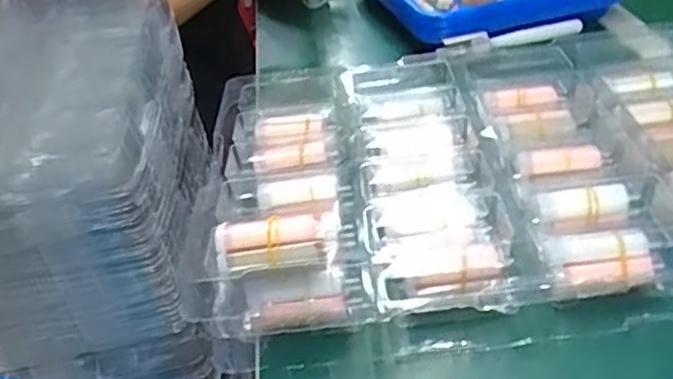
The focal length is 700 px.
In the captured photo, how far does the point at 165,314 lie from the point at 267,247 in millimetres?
236

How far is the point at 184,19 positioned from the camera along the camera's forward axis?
85.2 centimetres

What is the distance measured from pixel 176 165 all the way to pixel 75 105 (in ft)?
0.349

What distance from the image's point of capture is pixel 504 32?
748 millimetres

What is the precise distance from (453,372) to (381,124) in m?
0.231

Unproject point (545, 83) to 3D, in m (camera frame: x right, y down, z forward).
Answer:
(0.179, -0.091, 0.600)

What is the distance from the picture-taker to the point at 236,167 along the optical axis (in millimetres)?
553

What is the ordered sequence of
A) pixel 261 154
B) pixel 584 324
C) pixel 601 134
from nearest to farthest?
pixel 584 324 < pixel 601 134 < pixel 261 154

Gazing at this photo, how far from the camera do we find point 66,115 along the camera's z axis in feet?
1.937

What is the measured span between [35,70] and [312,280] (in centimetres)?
37.4

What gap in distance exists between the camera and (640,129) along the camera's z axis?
0.509 m

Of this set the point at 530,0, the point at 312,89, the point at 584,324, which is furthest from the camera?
the point at 530,0

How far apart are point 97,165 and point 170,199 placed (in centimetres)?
12.0

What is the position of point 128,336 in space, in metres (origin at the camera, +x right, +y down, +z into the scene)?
(-0.182, 0.128, 0.613)

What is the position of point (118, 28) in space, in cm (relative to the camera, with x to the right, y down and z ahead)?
(-20.4, -15.1, 65.6)

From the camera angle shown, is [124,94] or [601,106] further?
[124,94]

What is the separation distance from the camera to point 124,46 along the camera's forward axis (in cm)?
63.7

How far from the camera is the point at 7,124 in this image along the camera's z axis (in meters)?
0.569

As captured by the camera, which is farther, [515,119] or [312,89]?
[312,89]

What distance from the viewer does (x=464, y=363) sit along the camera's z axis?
0.419 meters

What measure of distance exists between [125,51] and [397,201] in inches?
11.61

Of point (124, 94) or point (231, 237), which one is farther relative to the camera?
point (124, 94)

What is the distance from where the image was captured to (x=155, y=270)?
58.8cm
